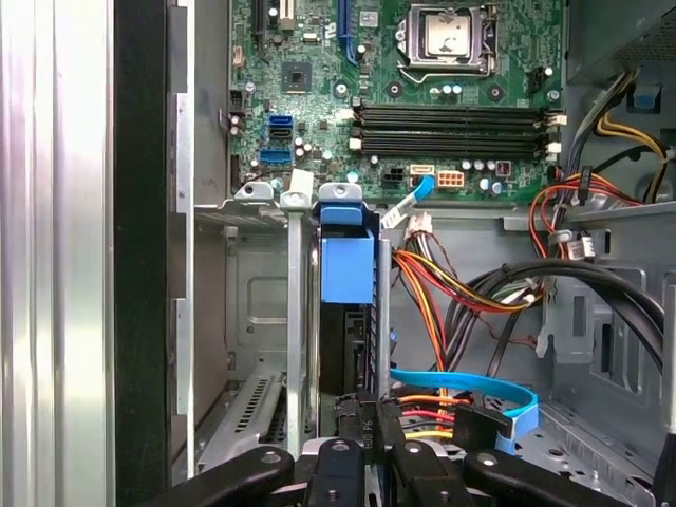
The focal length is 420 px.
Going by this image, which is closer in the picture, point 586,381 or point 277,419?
point 277,419

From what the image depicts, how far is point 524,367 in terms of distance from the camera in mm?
331

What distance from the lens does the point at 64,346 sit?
0.326 m

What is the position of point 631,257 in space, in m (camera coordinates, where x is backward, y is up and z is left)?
(-0.241, 0.001, -0.171)

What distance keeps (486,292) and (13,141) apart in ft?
1.216

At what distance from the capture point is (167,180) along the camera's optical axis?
0.152 meters

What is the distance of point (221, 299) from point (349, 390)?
0.163 m

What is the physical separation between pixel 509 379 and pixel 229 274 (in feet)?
0.776

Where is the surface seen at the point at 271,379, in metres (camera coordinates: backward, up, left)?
(-0.305, -0.089, 0.048)

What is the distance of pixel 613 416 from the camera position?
0.255 metres

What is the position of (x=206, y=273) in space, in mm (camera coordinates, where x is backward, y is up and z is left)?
(-268, -9, 84)

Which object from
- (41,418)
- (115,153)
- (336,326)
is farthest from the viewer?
(41,418)

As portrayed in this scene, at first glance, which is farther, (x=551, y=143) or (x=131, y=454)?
(x=551, y=143)

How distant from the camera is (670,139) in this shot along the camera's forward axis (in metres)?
0.325

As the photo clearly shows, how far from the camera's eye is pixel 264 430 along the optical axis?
21.7 centimetres

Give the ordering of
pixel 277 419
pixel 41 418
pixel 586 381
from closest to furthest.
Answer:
1. pixel 277 419
2. pixel 586 381
3. pixel 41 418

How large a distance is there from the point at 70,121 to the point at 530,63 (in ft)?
1.169

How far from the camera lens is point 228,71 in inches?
12.02

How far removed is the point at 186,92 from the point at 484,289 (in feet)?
0.688

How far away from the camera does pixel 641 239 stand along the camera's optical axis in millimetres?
232

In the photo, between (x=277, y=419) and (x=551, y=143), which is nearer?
(x=277, y=419)

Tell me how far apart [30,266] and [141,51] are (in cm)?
25.7

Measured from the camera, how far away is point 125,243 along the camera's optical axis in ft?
0.494
